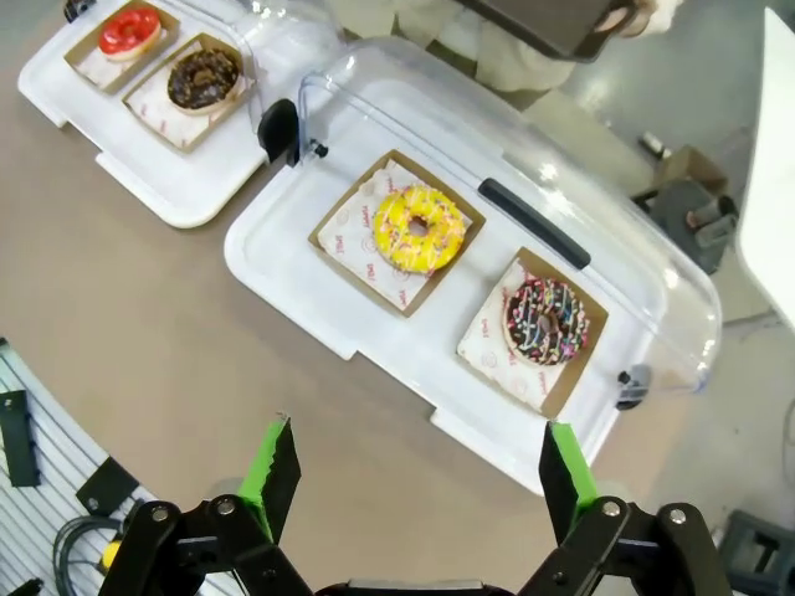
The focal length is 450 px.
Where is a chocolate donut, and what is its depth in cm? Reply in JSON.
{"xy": [544, 328], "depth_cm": 45.3}
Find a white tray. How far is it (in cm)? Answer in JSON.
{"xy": [271, 257], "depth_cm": 44.8}
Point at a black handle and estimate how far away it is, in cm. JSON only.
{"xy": [492, 191], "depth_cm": 29.2}
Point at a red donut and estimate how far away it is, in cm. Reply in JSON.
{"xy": [131, 31], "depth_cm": 45.2}
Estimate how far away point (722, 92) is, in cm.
179.7
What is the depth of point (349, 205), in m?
0.458
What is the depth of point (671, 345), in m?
0.306
